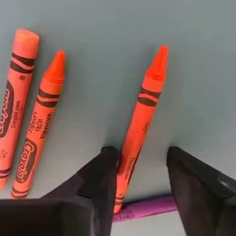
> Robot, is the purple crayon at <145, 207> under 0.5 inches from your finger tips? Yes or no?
No.
